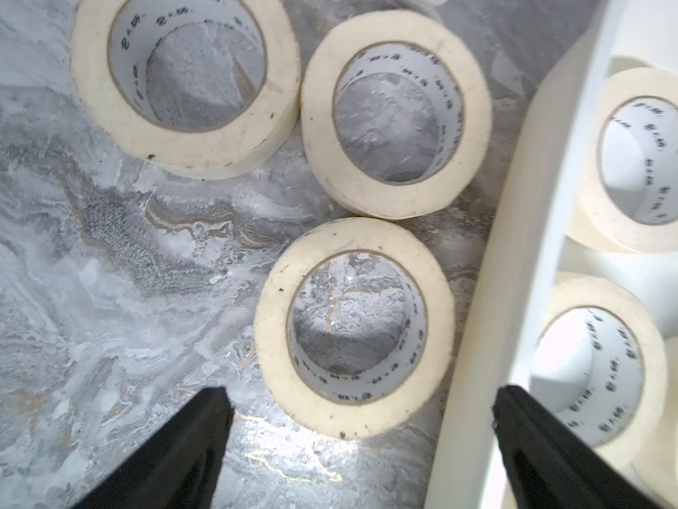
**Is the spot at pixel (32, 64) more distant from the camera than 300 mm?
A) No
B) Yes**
A)

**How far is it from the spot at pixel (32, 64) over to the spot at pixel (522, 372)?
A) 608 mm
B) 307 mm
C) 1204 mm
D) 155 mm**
B)

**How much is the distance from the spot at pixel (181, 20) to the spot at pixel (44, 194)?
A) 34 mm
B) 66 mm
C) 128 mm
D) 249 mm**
C)

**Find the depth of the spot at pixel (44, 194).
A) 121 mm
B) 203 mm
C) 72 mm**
B)

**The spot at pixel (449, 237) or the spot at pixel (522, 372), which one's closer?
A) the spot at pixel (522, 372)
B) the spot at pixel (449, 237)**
A)

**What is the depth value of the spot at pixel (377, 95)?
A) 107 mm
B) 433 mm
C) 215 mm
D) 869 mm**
C)

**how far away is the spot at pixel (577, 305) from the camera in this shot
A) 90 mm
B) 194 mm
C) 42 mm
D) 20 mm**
B)

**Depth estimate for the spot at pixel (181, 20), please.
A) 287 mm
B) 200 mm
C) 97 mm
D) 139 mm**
B)

